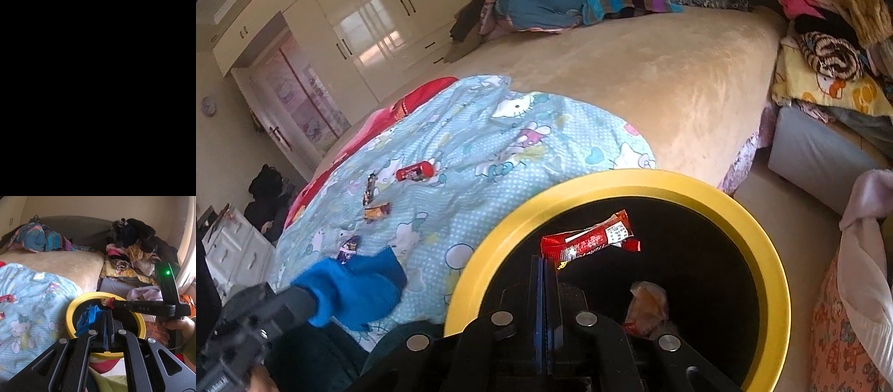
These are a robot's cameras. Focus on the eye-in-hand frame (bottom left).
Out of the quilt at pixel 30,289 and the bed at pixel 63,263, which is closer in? the quilt
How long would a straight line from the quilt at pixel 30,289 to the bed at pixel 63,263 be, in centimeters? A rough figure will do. 42 centimeters
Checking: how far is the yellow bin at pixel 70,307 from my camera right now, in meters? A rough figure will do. 0.29 meters
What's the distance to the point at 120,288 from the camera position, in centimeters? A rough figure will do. 103 centimeters
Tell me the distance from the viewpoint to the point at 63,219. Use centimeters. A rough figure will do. 125 centimeters
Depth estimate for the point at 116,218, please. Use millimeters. 1275 millimeters
